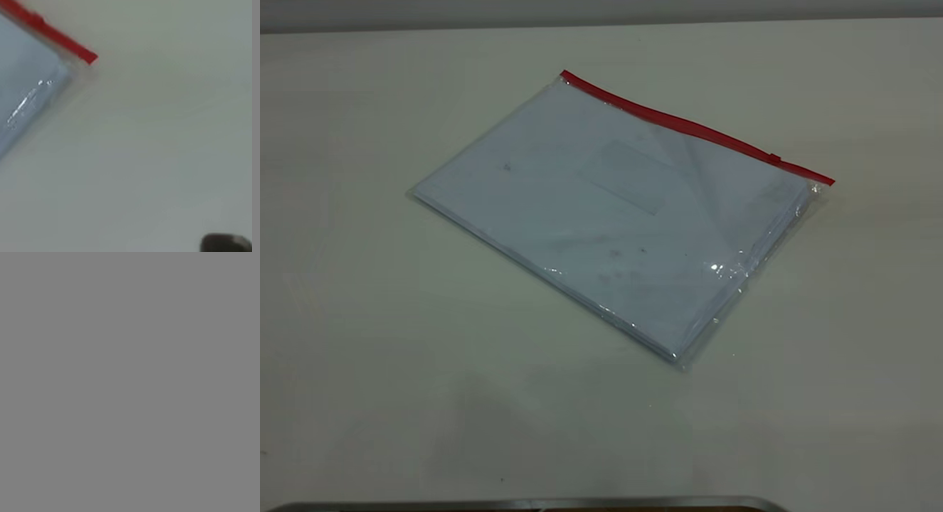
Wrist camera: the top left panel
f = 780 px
[request] Give the depth of the surface at (x=54, y=203) relative to the camera. In inches, please.
[reply] approx. 21 inches
[request] More than 48 inches between the camera and the surface at (x=107, y=111)? (yes/no)
[reply] no
[request] Checking: how far is the surface at (x=230, y=120) from my camera right now, in inches?
[reply] approx. 22 inches
[request] distance the surface at (x=230, y=120) and the surface at (x=107, y=111)
In inches, please.
[reply] approx. 3 inches
[request] Checking: how far is the surface at (x=246, y=114) from my camera right now, in inches?
[reply] approx. 22 inches
[request] Please determine how far apart the surface at (x=81, y=111) and the surface at (x=187, y=106) are. In inches, please.
[reply] approx. 3 inches
